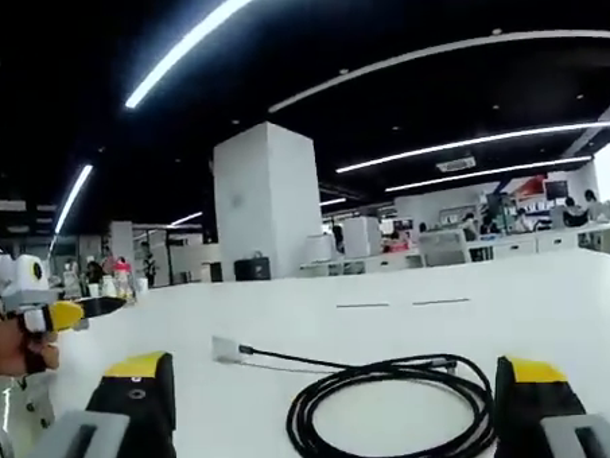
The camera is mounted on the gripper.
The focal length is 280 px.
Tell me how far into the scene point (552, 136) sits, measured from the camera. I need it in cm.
Depth: 372.5 cm.

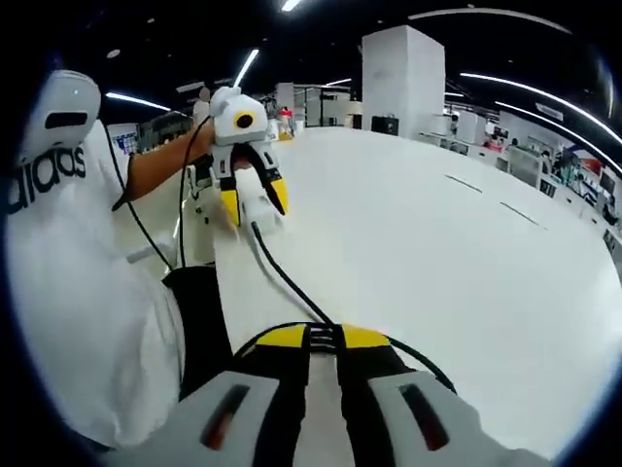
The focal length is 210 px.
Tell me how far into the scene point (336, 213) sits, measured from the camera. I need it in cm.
Depth: 30.2 cm.

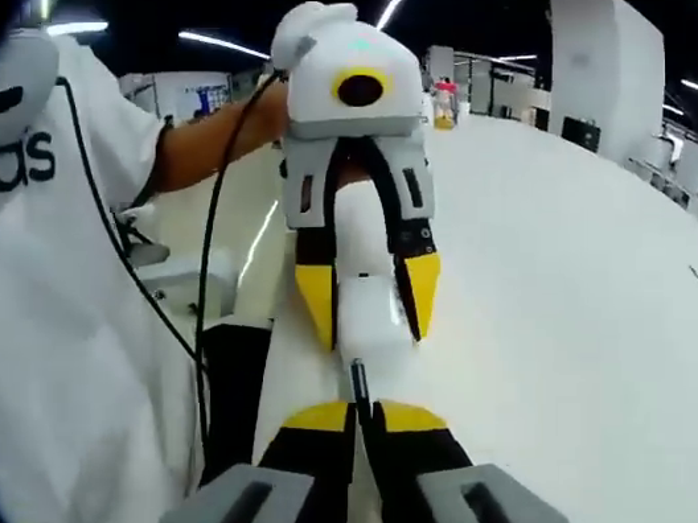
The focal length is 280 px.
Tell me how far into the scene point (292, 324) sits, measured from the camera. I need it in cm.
Depth: 18.6 cm.

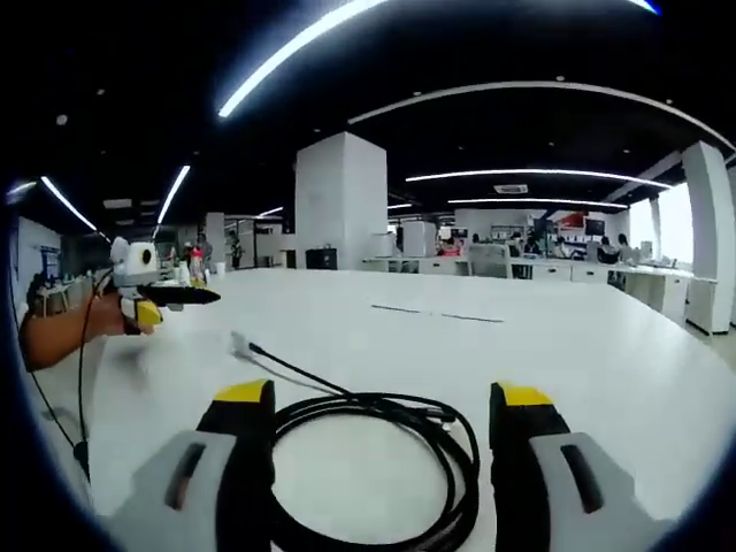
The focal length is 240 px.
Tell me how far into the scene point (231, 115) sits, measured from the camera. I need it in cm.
Depth: 214.3 cm.

